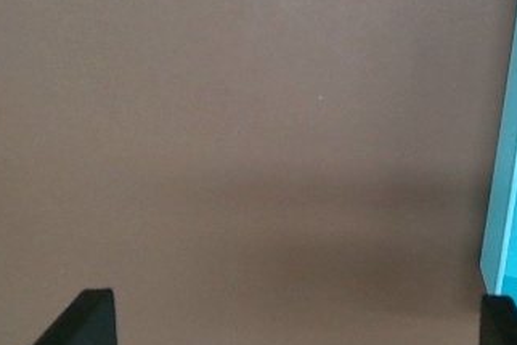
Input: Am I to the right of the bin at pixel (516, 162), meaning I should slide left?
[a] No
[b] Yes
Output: [a]
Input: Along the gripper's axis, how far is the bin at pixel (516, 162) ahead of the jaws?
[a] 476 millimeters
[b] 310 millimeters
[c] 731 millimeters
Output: [b]
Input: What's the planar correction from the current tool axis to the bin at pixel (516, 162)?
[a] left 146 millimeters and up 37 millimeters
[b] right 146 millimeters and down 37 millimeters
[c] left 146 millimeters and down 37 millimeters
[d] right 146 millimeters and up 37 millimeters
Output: [b]
